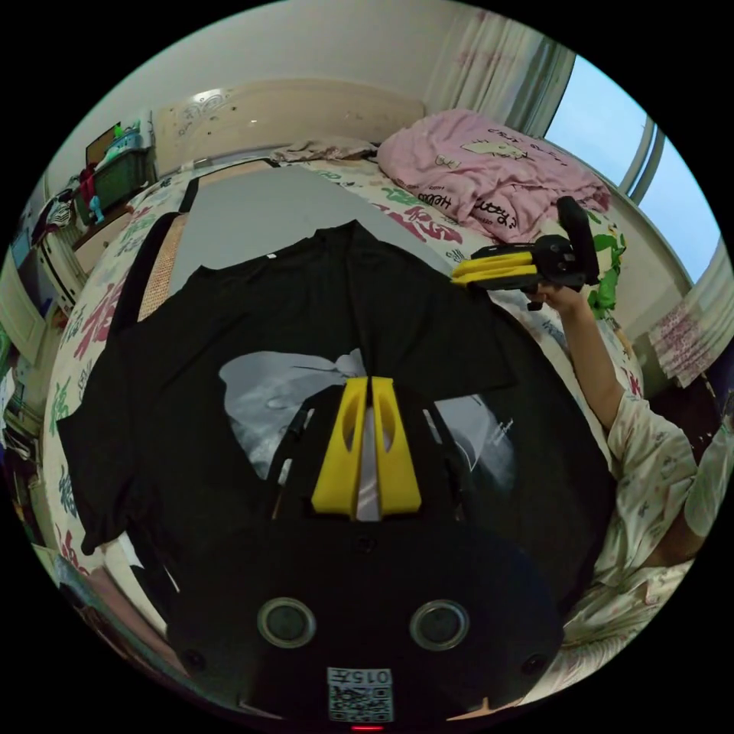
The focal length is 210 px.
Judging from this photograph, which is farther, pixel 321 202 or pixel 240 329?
pixel 321 202

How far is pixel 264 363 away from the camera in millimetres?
202

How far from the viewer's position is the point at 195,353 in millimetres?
189

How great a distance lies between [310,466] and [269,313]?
21.3 centimetres

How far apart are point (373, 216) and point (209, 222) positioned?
1.293 ft

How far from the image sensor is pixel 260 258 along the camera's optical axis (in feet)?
0.891

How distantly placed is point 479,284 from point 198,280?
408 mm

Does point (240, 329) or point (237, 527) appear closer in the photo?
point (237, 527)

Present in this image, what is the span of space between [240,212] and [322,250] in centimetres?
31.6

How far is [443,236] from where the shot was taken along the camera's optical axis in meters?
0.448

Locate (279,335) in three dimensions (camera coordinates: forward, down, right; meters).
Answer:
(0.220, -0.043, -0.098)

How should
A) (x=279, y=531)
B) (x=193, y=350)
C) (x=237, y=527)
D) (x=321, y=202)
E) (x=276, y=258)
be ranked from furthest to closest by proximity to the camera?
(x=321, y=202)
(x=276, y=258)
(x=193, y=350)
(x=237, y=527)
(x=279, y=531)

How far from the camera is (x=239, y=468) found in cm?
15.6

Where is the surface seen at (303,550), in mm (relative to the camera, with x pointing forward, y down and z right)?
(43, 45, -17)

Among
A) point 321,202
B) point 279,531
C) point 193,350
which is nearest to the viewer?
point 279,531

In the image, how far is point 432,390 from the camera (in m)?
0.221

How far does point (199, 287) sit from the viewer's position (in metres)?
0.224

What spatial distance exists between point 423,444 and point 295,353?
17.2 cm

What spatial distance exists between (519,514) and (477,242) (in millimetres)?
628

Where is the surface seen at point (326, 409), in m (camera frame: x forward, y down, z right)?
(0.097, 0.016, -0.020)

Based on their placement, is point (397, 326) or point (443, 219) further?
point (443, 219)

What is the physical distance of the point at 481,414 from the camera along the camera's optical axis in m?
0.218

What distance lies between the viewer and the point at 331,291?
0.261 meters
